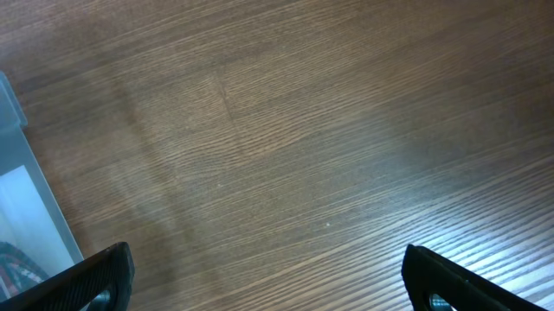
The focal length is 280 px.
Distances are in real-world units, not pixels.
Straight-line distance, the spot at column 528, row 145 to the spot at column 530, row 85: 67 mm.
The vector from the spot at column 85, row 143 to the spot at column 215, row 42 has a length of 172 mm.
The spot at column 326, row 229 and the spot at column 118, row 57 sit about 285 mm from each other.
